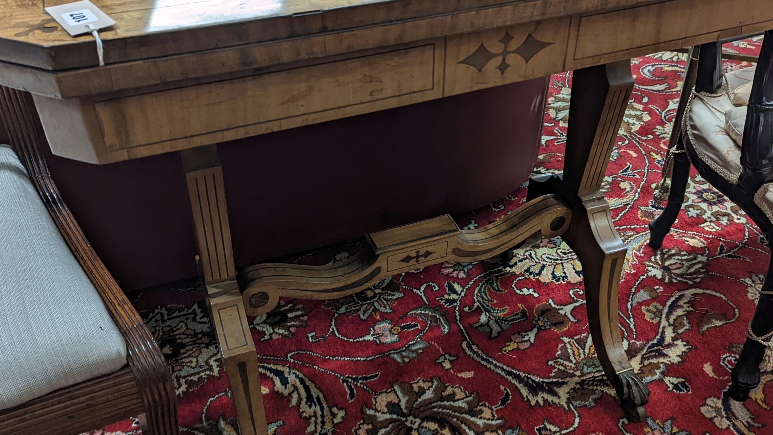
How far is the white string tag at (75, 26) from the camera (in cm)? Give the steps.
Edges: (46, 7), (104, 64)
Actual span ≈ 8.4 cm
Apparent span = √((104 − 46)² + (64 − 7)²) = 81 px
Focal length ≈ 700 px
Distance = focal length × actual span ÷ apparent span = 700 × 8.4 ÷ 81 = 72.6 cm
